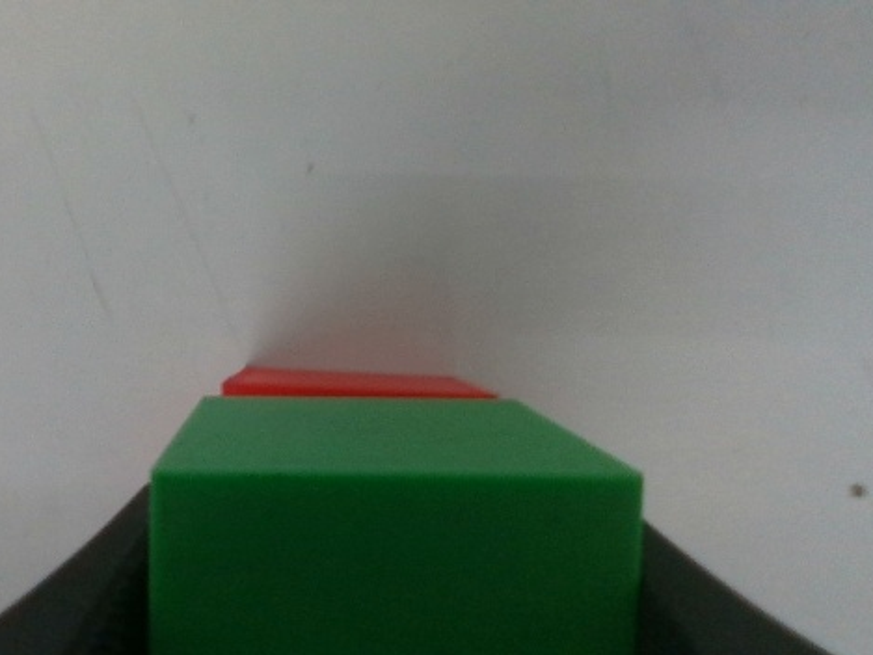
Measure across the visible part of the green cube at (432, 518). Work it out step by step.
Actual size ≈ 5.6 cm
Edge pixels: (149, 518), (641, 518)
Apparent size = 641 - 149 = 492 px
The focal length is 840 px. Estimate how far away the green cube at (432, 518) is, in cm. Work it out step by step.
Depth = focal length * actual size / apparent size = 840 * 5.6 / 492 = 9.6 cm
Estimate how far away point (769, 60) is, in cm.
19.7
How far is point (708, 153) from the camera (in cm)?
19.8
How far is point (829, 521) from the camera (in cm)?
20.1
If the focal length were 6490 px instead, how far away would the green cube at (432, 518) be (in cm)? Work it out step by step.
Depth = focal length * actual size / apparent size = 6490 * 5.6 / 492 = 73.9 cm
